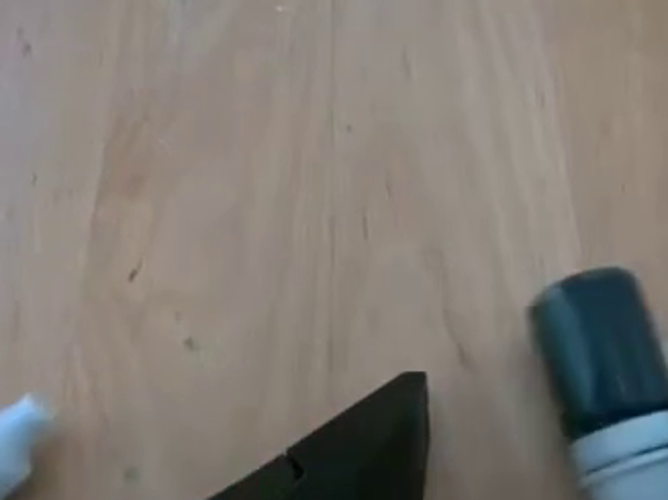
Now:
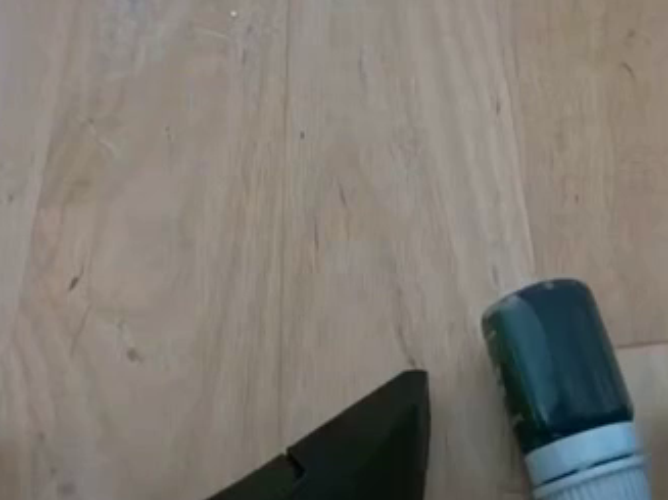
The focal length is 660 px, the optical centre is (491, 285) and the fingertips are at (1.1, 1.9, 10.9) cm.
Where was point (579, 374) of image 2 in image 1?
[621, 363]
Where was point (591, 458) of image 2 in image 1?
[635, 447]
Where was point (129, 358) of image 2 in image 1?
[187, 346]
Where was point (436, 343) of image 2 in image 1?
[483, 331]
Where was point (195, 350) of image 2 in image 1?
[249, 338]
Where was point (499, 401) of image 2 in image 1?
[545, 389]
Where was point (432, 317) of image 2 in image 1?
[479, 304]
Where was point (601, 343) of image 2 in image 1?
[646, 333]
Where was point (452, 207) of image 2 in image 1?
[497, 196]
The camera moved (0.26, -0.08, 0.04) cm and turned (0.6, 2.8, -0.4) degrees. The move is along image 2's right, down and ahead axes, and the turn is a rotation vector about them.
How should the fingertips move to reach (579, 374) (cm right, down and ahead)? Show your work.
In image 1: (621, 363)
Lens distortion: small
Without the rotation = (621, 363) rotated by (-0.6, -2.8, 0.4) degrees = (587, 370)
Disparity in x = 587 − 579 = 8 px, too small to triangulate
Estimated depth ≈ 9.8 cm
Right of the camera = (x − centre x) × depth ÷ focal length = (579 − 491) × 9.8 ÷ 660 = 1.3 cm
Down from the camera = (y − centre y) × depth ÷ focal length = (374 − 285) × 9.8 ÷ 660 = 1.3 cm
From the fingertips = (right, down, depth) − fingertips = (1.3, 1.3, 9.8) − (1.1, 1.9, 10.9) = (0.2, -0.6, -1.1) cm
Between the fingers? yes
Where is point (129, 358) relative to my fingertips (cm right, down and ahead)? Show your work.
In image 1: (187, 346)
Lens distortion: small
Without the rotation = (187, 346) rotated by (-0.6, -2.8, 0.4) degrees = (146, 352)
Disparity in x = 146 − 129 = 17 px
Pixels from centre = 146 − 491 = -345 px
Depth = (focal length × move right − pixels from centre × move ahead) ÷ disparity = (660 × 0.26 − (-345) × 0.04) ÷ 17 = (171.6 − (-13.8)) ÷ 17 = 185.4 ÷ 17 = 10.9 cm
Right of the camera = (x − centre x) × depth ÷ focal length = (129 − 491) × 10.9 ÷ 660 = -6.0 cm
Down from the camera = (y − centre y) × depth ÷ focal length = (358 − 285) × 10.9 ÷ 660 = 1.2 cm
From the fingertips = (right, down, depth) − fingertips = (-6.0, 1.2, 10.9) − (1.1, 1.9, 10.9) = (-7.1, -0.7, 0.0) cm
Between the fingers? no
